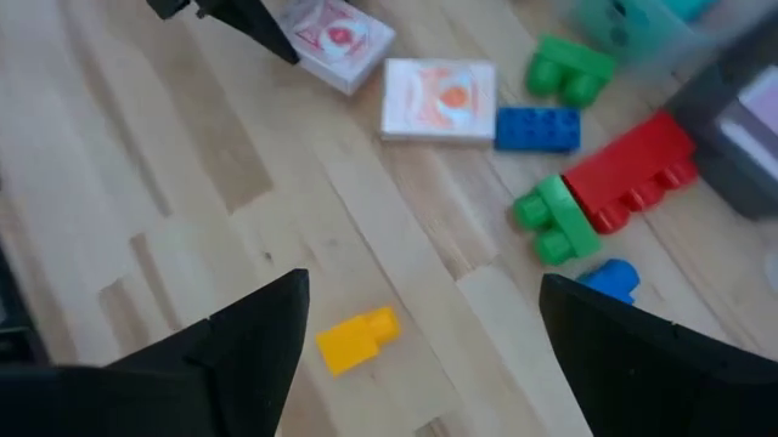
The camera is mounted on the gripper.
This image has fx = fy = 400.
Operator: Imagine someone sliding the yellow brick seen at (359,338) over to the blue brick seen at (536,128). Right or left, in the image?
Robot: right
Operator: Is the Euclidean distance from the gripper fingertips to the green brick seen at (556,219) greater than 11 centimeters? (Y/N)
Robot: Y
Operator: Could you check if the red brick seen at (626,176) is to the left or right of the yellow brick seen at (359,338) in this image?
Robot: right
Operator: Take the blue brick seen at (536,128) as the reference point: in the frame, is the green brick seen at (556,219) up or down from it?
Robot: down
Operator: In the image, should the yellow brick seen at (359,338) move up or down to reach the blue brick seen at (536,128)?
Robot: up
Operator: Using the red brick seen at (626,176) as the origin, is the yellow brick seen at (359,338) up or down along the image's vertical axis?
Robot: down
